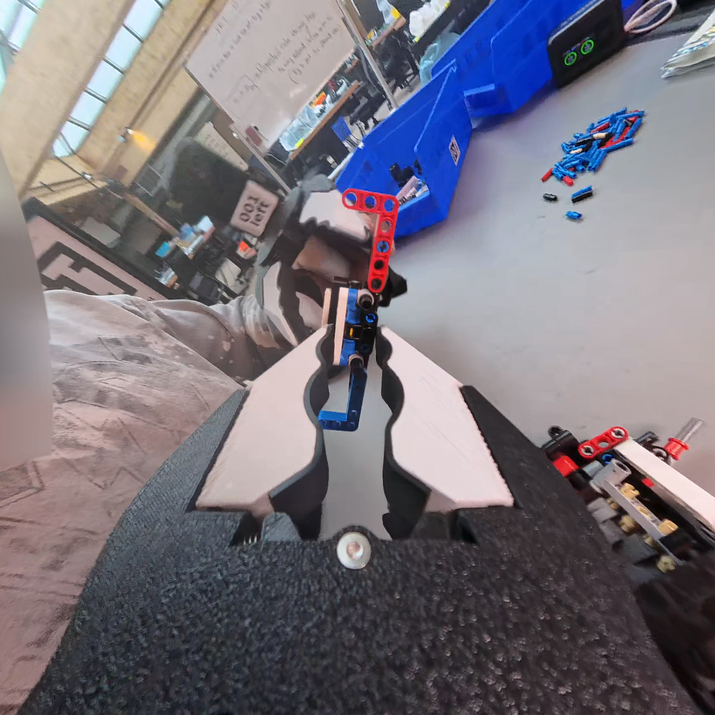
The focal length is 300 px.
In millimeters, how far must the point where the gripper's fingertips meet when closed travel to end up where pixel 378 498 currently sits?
164

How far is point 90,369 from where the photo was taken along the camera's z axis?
0.249 m

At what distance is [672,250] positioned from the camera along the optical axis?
207 millimetres

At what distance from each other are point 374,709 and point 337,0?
8.927 feet

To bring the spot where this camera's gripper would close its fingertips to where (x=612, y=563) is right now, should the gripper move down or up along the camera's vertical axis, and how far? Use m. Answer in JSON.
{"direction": "down", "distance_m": 0.051}

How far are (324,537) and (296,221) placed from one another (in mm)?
266

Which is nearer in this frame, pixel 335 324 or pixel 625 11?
pixel 335 324

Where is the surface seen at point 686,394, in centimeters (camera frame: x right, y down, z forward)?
(17.7, 2.0, 16.1)

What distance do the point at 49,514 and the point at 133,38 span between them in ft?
22.872

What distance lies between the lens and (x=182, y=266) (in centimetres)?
344.2

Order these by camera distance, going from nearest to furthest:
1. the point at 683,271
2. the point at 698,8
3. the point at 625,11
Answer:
the point at 683,271
the point at 698,8
the point at 625,11

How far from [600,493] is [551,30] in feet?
1.904

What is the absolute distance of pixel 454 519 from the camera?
6.3 centimetres

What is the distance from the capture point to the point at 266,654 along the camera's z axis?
0.041 m

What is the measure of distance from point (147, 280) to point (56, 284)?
15.1cm

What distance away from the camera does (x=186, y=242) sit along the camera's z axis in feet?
13.704

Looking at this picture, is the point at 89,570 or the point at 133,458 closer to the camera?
the point at 89,570

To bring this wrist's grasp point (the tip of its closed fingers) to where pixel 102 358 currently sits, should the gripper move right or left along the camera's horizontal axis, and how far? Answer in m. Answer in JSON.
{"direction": "left", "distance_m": 0.224}

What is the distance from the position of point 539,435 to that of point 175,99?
6.904 m

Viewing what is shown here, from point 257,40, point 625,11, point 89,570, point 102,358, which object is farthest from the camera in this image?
point 257,40

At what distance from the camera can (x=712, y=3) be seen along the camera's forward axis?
317 millimetres

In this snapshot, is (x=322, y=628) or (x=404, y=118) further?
(x=404, y=118)

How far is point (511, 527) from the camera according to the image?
59 millimetres

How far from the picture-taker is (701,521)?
109 millimetres

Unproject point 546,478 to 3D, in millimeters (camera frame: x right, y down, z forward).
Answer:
(43, 28, 68)

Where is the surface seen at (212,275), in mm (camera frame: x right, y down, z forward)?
(-2146, -1218, 4449)

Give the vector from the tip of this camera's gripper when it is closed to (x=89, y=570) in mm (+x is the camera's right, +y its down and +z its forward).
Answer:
(-154, 137, 20)
